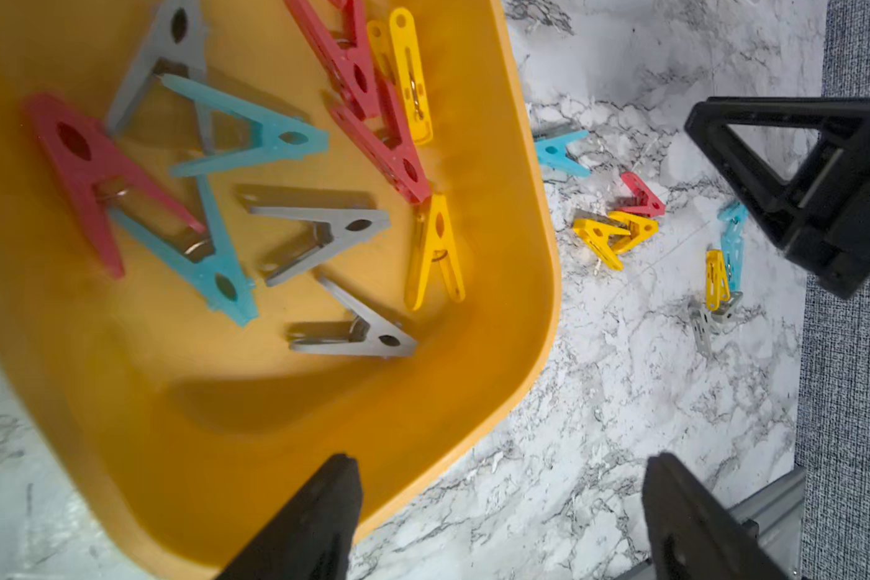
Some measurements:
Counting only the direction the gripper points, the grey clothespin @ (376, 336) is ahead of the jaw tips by 8.7 centimeters.
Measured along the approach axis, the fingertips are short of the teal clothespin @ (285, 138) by 10.0 centimeters.
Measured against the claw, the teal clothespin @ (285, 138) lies left.
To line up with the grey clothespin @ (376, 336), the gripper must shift left.
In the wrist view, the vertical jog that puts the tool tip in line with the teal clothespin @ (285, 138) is 4.6 centimeters up.
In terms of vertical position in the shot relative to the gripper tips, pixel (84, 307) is further up.
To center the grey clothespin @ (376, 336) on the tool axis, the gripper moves 5.2 centimeters left and 3.6 centimeters down.
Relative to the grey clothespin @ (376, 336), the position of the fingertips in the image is lower.
